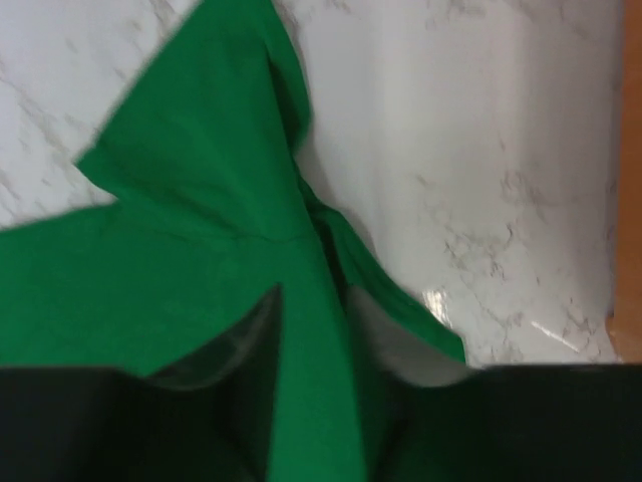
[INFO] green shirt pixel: 201,201
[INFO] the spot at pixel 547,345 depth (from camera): 0.227 m
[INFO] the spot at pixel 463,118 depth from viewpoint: 0.228 m
